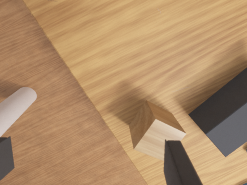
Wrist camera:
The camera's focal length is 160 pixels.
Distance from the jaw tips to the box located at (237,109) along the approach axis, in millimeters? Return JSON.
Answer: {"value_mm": 106}
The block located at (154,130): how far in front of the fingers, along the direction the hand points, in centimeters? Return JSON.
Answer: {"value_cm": 9.1}
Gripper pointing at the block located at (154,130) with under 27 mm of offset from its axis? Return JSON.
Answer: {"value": false}
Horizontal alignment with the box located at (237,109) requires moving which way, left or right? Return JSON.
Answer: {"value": "right"}
